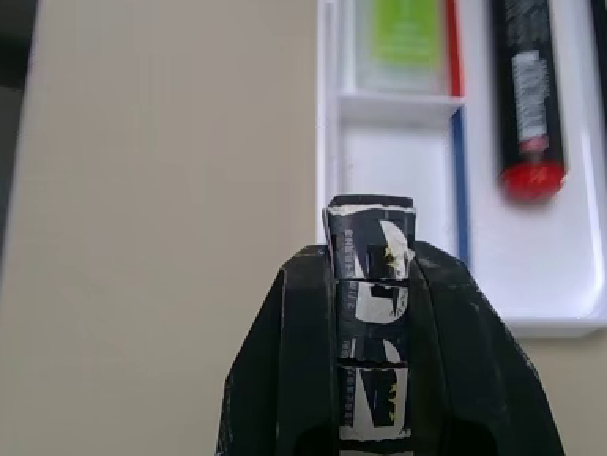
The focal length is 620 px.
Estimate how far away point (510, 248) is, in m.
0.17
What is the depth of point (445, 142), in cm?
18.0
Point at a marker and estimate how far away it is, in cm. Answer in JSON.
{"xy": [533, 163], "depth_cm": 16.8}
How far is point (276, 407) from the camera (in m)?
0.08
